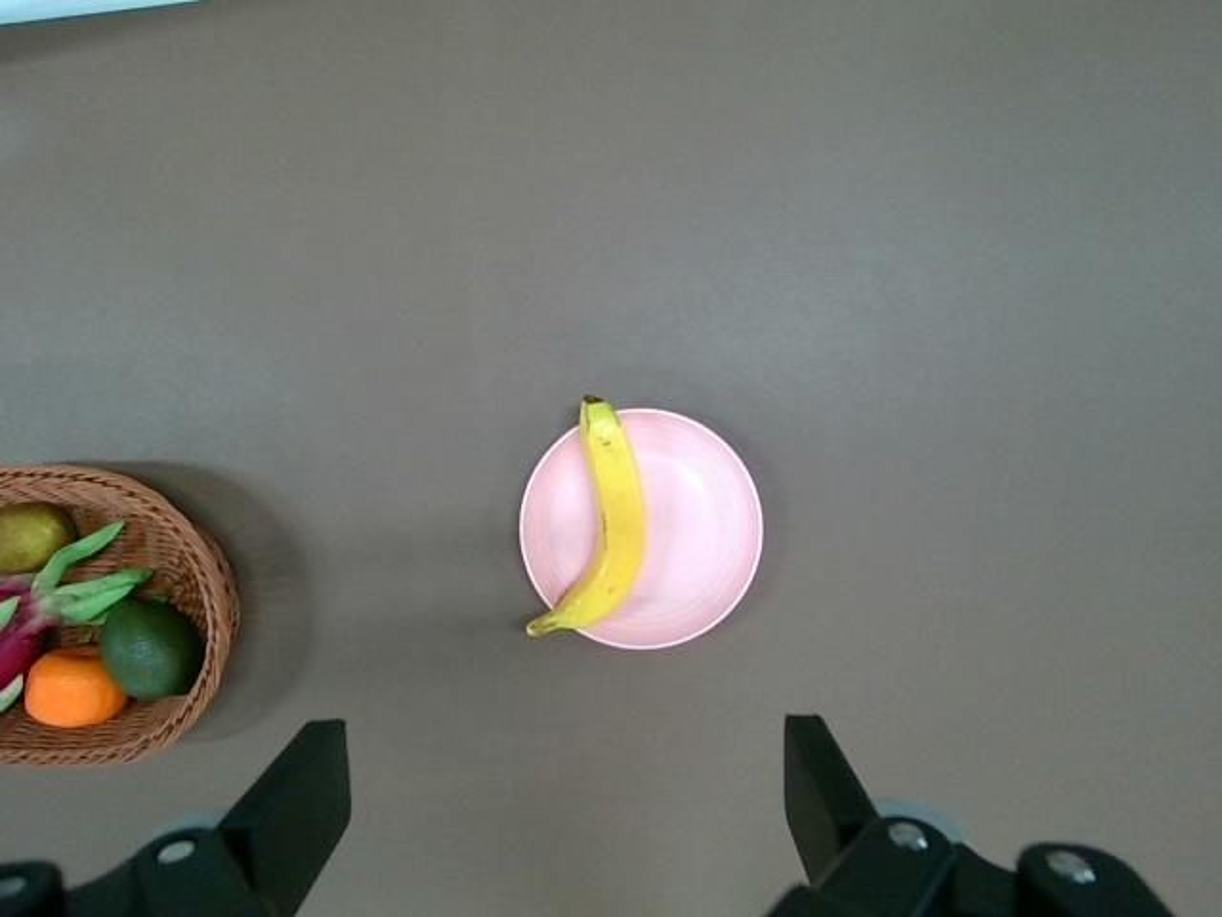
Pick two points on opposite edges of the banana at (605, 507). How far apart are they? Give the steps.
Physical size ≈ 16.4 cm
Endpoints: (576, 628), (624, 433)
Size in pixels = √((624 − 576)² + (628 − 433)²) = 201 px
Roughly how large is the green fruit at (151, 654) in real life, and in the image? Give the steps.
Physical size ≈ 7.7 cm
Endpoints: (151, 600), (151, 698)
Size in pixels = 698 − 600 = 98 px
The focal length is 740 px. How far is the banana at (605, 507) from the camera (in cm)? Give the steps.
Depth = focal length × physical size ÷ size in pixels = 740 × 16.4 ÷ 201 = 60.4 cm
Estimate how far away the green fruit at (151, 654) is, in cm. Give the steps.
Depth = focal length × physical size ÷ size in pixels = 740 × 7.7 ÷ 98 = 58.1 cm
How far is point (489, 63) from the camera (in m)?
0.60
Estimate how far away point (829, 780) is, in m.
0.12
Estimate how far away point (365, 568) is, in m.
0.64
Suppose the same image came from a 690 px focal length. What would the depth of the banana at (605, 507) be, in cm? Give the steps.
Depth = focal length × physical size ÷ size in pixels = 690 × 16.4 ÷ 201 = 56.3 cm
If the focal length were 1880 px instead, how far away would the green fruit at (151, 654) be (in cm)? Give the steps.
Depth = focal length × physical size ÷ size in pixels = 1880 × 7.7 ÷ 98 = 147.7 cm
